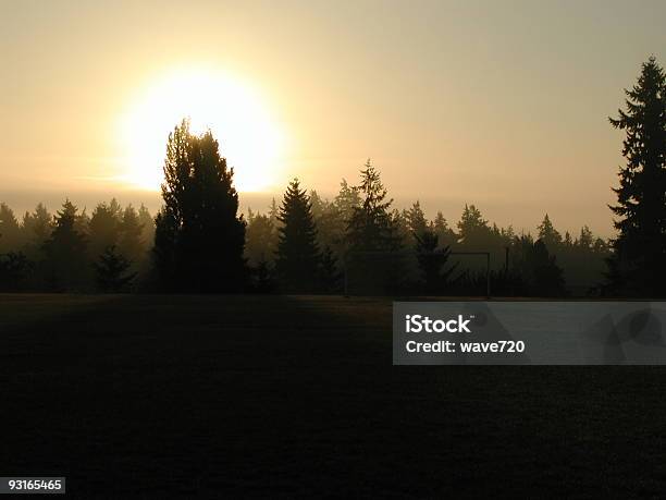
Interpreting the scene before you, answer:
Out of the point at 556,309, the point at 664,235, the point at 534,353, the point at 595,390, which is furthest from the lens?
the point at 664,235

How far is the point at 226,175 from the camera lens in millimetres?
72625

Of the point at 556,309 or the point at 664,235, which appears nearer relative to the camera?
the point at 556,309

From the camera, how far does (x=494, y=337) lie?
25.0 m

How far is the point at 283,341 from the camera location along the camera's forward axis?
73.1ft

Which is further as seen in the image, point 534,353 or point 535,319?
point 535,319

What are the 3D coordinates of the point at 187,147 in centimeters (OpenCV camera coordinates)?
(-1203, -847, 7444)

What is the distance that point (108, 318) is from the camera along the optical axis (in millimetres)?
31344

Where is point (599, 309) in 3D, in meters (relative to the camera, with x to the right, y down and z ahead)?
(11.69, 2.63, 39.50)

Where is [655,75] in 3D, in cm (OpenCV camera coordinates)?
(2573, -1389, 7169)

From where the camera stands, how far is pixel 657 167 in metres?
70.3

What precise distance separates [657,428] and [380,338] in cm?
1329

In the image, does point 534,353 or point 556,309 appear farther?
point 556,309

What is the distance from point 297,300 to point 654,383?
121 ft

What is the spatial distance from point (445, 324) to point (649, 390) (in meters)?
13.2

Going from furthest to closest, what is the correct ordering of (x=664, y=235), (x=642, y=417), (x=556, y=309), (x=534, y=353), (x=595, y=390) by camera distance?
(x=664, y=235)
(x=556, y=309)
(x=534, y=353)
(x=595, y=390)
(x=642, y=417)

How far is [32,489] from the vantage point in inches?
289

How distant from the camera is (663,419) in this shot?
11242mm

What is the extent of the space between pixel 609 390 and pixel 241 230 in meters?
58.2

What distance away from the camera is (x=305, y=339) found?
75.4ft

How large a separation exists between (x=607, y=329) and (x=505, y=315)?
598 centimetres

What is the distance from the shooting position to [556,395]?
13375 mm

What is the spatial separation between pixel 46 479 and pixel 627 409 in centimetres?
788
